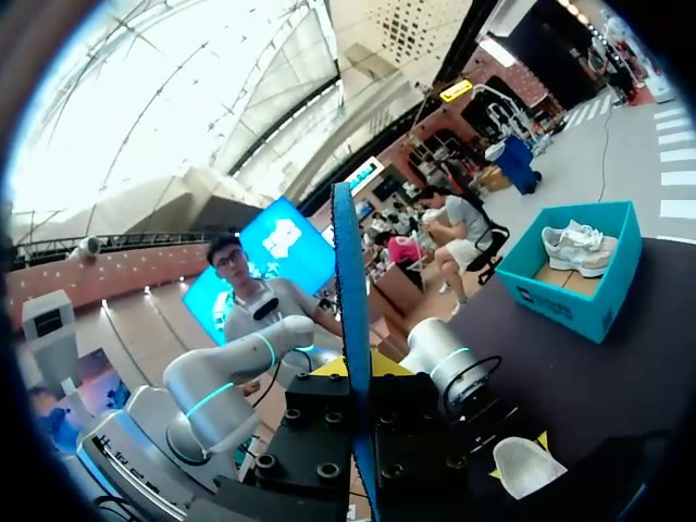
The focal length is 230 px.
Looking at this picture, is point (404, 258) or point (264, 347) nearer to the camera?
point (264, 347)

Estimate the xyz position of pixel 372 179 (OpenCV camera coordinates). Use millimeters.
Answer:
(284, -2695, 6694)

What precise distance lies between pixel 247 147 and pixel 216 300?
190.26 inches

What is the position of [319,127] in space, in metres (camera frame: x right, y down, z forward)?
(-1.221, -3.875, 5.425)

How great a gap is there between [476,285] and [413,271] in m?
1.234

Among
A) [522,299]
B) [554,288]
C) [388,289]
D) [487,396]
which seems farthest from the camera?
[388,289]

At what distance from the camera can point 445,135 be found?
558.2 cm

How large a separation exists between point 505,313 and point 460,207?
51.28 inches

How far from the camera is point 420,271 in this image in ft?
11.066

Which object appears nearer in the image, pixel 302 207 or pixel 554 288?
pixel 554 288

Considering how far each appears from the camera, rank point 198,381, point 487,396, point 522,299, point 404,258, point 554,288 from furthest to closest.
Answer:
point 404,258 → point 522,299 → point 554,288 → point 487,396 → point 198,381

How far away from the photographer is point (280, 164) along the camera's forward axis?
5.600 metres

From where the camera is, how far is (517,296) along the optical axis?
0.562 metres

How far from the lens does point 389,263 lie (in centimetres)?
328.0

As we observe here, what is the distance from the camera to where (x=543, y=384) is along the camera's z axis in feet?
1.063

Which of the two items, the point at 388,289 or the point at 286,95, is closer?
the point at 388,289

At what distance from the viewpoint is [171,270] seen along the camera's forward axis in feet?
8.547

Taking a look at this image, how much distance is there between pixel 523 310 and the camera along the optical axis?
54.7 centimetres

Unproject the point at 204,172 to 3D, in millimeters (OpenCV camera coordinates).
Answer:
(-3512, -2114, 3873)

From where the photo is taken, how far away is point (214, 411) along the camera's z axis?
0.850ft

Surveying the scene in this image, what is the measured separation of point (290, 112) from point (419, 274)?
192.63 inches

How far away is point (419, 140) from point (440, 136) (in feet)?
2.264

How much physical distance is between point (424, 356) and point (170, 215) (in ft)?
17.413
